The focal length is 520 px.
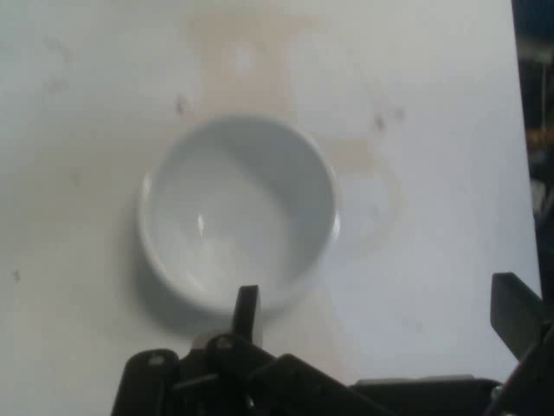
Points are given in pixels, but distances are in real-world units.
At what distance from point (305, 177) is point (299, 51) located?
144mm

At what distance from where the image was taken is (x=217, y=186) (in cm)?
43.5

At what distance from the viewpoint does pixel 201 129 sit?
420 millimetres

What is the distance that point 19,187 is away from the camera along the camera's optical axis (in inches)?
18.02

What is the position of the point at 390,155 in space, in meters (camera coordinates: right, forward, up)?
(0.100, 0.464, 0.046)

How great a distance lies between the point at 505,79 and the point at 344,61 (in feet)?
0.488

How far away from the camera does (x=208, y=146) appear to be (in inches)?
16.73

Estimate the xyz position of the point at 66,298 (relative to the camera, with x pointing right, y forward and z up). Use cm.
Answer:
(-16.9, 42.2, -7.3)

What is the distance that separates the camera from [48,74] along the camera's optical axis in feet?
1.613

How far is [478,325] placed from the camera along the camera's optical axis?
0.416 m

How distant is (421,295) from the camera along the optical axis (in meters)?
0.424

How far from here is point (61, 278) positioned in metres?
0.427

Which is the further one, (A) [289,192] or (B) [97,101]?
(B) [97,101]

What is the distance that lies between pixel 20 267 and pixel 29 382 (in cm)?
9.3

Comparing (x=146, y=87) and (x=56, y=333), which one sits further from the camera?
(x=146, y=87)

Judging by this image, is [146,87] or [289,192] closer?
[289,192]

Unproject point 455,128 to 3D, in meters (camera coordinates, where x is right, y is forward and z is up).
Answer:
(0.159, 0.471, 0.070)

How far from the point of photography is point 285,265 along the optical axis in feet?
1.378

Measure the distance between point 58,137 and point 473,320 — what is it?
38.6 cm

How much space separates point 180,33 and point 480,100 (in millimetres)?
288

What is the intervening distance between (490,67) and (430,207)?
15.2 centimetres
